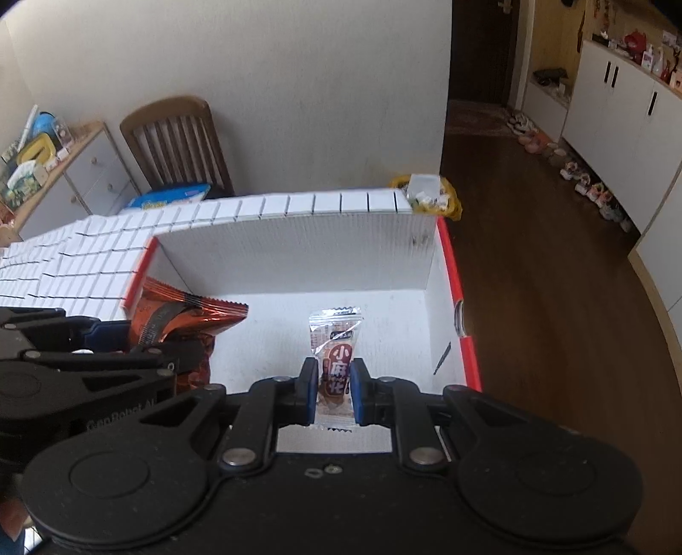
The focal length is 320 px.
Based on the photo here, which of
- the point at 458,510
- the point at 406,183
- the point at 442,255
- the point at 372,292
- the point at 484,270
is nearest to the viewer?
the point at 458,510

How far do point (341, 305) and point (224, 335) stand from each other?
0.432ft

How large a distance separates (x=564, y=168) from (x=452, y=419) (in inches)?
90.16

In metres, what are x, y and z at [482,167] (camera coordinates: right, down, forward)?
(0.914, -0.768, 1.714)

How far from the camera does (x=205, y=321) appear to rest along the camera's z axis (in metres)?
0.174

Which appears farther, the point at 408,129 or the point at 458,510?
the point at 408,129

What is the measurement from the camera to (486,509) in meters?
0.039

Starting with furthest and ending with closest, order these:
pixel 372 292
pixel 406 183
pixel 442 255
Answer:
pixel 406 183 > pixel 372 292 > pixel 442 255

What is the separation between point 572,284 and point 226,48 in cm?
168.6

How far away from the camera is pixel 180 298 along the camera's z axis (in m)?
0.183

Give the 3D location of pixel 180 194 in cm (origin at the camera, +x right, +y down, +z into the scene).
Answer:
(-56.4, -35.5, 102.2)

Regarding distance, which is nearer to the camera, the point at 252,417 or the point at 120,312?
the point at 252,417

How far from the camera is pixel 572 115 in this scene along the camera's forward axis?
4.666ft

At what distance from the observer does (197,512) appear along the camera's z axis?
1.54 inches

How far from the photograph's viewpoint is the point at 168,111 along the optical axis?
2.802 feet

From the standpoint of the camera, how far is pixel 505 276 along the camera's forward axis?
49.01 inches

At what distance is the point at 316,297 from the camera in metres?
0.347

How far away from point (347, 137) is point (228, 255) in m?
0.923

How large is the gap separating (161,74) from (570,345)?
1847 millimetres

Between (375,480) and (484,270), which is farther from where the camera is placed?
(484,270)

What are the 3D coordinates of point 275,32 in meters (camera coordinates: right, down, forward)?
(-0.180, -0.789, 0.719)

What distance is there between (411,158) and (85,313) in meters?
1.144

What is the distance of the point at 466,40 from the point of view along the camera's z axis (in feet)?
5.776
